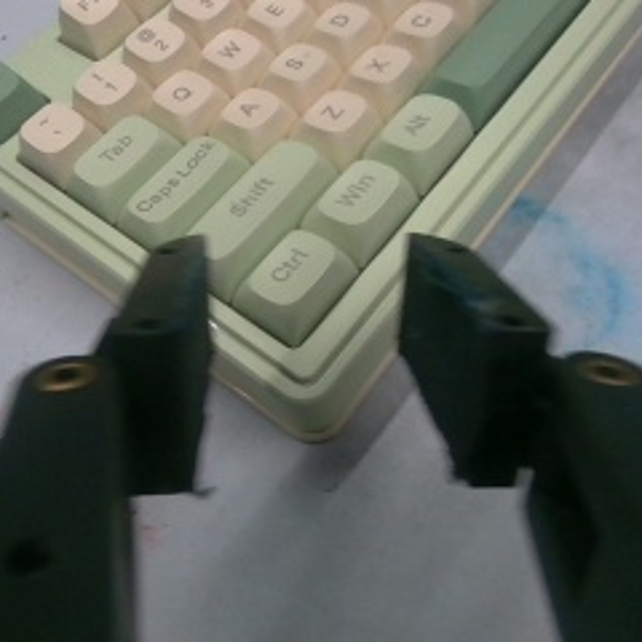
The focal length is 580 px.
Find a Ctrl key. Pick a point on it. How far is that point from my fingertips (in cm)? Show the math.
Where the fingertips would meet: at (301, 296), depth ≈ 10.8 cm
Ctrl key: at (292, 282), depth ≈ 11.8 cm
Ahead = object depth − fingertip depth = 11.8 − 10.8 = 1.0 cm
Right of the fingertips ≈ -0.1 cm
Down from the fingertips ≈ -0.3 cm
Straight-line distance = √(ahead² + right² + down²) = √(1.0² + (-0.1)² + (-0.3)²) = 1.0 cm
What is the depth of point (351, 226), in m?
0.122
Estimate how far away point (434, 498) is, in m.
0.121
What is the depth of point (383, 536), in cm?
11.9
